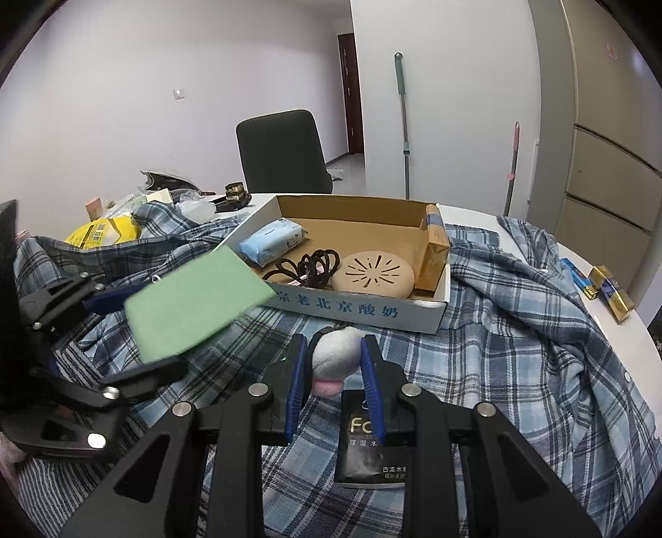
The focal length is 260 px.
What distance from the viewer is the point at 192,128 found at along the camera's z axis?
1504 mm

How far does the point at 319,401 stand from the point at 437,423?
12.2 cm

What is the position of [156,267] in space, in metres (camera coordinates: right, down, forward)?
(-0.241, -0.012, 0.294)

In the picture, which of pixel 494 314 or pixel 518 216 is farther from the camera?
pixel 518 216

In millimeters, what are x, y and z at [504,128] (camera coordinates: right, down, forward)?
(855, -722, 863)

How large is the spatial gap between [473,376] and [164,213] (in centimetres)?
46.6

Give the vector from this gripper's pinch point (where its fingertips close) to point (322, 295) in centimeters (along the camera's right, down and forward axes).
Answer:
(-0.7, -2.1, 7.8)

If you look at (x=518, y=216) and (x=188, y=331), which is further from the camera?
(x=518, y=216)

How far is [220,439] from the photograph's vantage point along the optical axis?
55 millimetres

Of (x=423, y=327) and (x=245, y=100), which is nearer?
(x=423, y=327)

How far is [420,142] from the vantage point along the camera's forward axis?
1.13 meters

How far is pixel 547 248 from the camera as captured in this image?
26.1 centimetres

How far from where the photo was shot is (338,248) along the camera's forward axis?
31.3 centimetres

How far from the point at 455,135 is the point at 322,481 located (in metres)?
1.38

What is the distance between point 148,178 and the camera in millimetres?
570

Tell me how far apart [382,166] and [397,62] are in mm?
616

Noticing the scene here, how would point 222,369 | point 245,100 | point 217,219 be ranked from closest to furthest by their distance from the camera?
point 222,369 < point 217,219 < point 245,100

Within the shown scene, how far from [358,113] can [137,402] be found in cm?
432.0

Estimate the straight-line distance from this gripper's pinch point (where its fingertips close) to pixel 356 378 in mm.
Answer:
68

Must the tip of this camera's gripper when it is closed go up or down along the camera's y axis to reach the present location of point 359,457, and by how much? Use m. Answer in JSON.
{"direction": "down", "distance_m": 0.065}

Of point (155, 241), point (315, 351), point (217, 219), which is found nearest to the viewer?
point (315, 351)

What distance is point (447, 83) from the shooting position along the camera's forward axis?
2.853 feet

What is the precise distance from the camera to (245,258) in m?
0.31

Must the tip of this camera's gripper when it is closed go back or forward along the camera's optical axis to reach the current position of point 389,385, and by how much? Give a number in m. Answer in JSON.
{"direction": "back", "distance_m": 0.045}

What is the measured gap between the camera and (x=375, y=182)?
139.5 centimetres

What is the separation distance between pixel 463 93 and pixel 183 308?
1.37m

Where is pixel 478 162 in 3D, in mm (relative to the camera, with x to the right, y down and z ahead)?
(756, -580, 1044)
